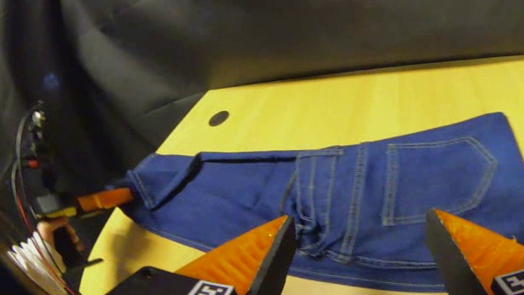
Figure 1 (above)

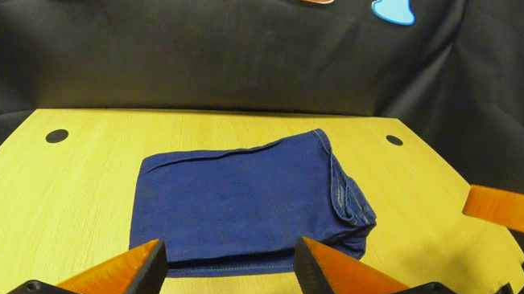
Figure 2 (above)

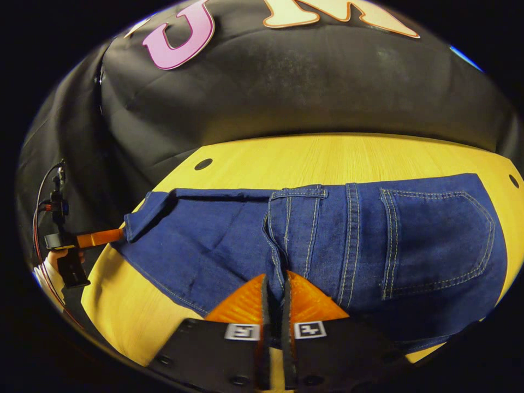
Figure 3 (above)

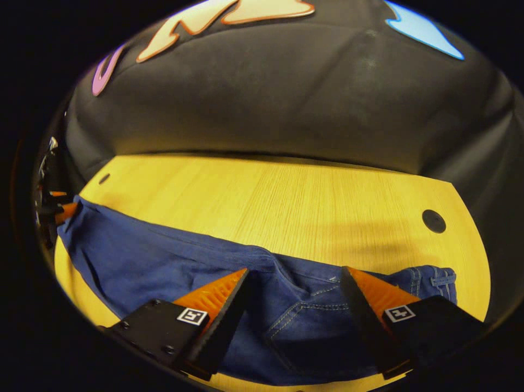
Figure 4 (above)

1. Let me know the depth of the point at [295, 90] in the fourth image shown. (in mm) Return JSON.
{"estimate_mm": 247}
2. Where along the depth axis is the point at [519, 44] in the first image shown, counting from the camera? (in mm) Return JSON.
{"estimate_mm": 306}
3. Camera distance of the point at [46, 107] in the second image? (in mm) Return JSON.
{"estimate_mm": 471}
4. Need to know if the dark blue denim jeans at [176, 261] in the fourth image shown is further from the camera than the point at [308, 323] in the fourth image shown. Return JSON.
{"estimate": true}
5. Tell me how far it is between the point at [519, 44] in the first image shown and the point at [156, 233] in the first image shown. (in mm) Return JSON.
{"estimate_mm": 813}
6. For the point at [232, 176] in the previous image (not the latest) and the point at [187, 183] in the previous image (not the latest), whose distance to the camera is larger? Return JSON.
{"estimate": "point at [187, 183] in the previous image (not the latest)"}
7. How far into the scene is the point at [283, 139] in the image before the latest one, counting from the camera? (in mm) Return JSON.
{"estimate_mm": 408}
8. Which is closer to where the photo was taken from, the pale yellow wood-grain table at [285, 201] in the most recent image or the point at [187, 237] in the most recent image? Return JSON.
{"estimate": "point at [187, 237] in the most recent image"}
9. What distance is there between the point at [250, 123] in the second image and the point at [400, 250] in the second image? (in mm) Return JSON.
{"estimate_mm": 437}
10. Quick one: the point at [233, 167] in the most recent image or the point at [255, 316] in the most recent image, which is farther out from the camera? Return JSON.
{"estimate": "point at [233, 167] in the most recent image"}
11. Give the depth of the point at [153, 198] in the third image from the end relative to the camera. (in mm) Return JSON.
{"estimate_mm": 348}
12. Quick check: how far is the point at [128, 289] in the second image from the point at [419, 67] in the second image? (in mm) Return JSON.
{"estimate_mm": 806}
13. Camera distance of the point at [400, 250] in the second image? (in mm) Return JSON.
{"estimate_mm": 348}
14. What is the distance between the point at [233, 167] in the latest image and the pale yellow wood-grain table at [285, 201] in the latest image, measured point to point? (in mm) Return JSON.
{"estimate_mm": 148}
